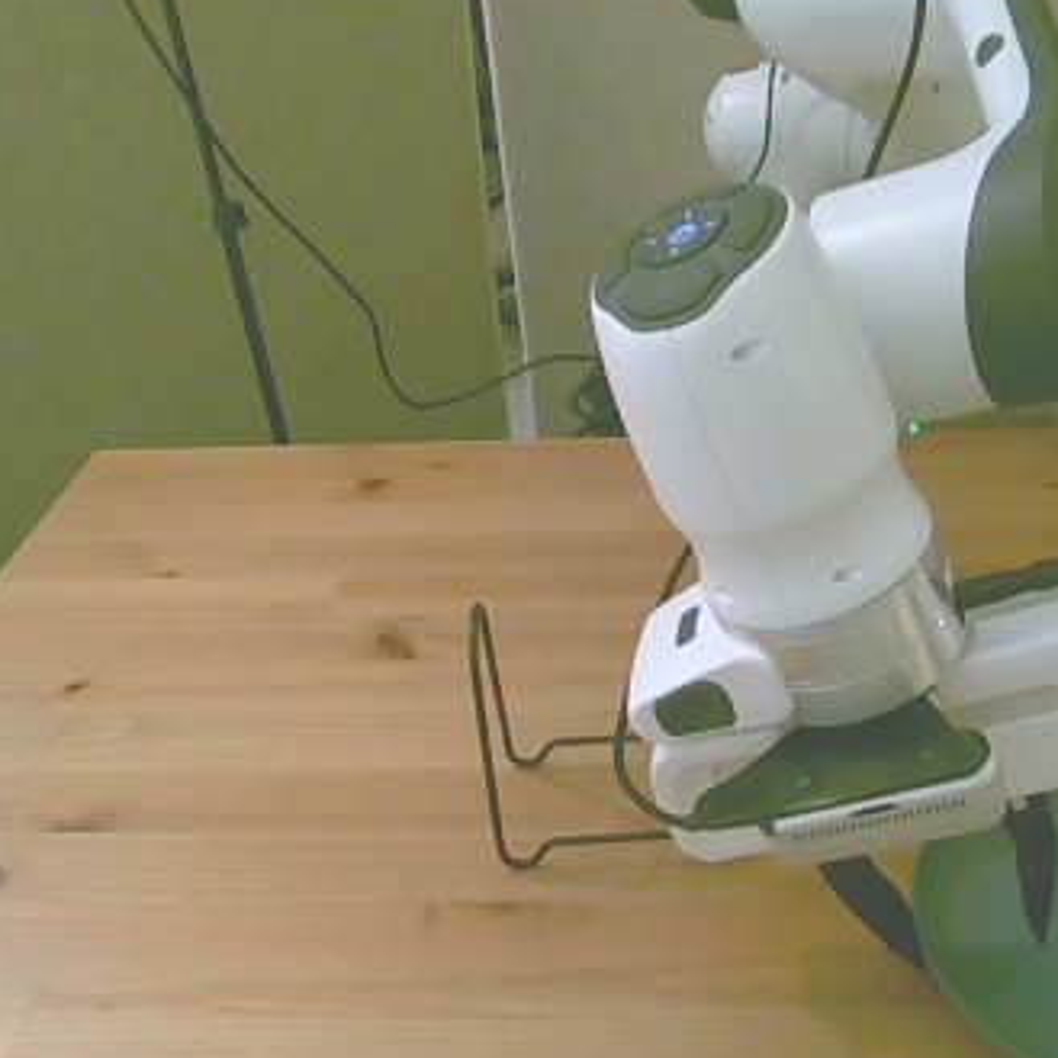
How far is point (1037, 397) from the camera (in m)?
0.455
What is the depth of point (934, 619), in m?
0.441
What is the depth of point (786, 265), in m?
0.383
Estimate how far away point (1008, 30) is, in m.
0.489
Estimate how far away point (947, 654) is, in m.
0.449
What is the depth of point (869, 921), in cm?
55.0
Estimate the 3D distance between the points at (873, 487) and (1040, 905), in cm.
22.7
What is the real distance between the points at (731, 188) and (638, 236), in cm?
3.4
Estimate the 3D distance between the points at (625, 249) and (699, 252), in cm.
3.5
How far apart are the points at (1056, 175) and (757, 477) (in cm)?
14.4
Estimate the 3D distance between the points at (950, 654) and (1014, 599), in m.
0.033
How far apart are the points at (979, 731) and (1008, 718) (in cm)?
1.2
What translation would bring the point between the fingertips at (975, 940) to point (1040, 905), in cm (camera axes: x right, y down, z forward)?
1.9, -2.5, -3.3
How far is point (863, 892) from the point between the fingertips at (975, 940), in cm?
6.5
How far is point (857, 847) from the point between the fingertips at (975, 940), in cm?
8.7
